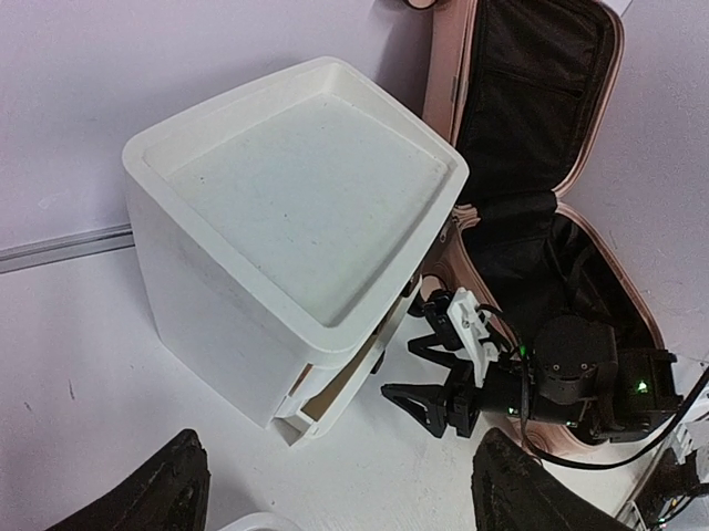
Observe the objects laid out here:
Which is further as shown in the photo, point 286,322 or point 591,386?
point 591,386

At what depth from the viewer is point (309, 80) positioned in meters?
0.340

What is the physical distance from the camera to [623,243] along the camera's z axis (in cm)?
67.5

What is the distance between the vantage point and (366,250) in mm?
266

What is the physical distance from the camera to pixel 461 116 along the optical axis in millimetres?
435

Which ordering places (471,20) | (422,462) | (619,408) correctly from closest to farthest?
(619,408) → (471,20) → (422,462)

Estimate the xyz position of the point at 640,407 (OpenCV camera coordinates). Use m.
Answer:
(0.248, 0.124, 0.234)

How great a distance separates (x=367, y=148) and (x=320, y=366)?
208 mm

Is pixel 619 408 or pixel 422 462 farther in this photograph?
pixel 422 462

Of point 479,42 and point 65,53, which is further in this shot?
point 479,42

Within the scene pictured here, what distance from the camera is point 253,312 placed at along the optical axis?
0.212m

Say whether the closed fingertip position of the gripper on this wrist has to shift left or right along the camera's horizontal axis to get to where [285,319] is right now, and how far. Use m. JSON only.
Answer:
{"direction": "left", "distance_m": 0.031}

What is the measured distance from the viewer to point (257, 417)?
367 mm

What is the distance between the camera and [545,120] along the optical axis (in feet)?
1.782

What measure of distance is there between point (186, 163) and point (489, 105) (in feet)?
1.319

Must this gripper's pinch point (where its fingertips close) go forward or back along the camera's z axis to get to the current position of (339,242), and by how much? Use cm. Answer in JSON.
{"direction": "forward", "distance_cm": 17.0}

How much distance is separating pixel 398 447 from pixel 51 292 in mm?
488

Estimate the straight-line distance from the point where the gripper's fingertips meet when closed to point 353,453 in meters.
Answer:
0.358

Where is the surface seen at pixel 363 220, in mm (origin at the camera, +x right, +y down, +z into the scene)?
(14, -29, 283)

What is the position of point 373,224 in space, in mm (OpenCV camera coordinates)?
(22, -27, 284)

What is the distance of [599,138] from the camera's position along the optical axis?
67.2 centimetres

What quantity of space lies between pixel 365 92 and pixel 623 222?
0.661 m

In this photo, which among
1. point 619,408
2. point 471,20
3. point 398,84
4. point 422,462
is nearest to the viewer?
point 619,408

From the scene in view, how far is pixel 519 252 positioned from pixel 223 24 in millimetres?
611

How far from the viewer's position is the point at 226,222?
24.3 cm

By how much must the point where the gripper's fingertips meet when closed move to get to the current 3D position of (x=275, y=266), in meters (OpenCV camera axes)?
(-0.043, -0.049, 0.144)

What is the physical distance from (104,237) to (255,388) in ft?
1.154
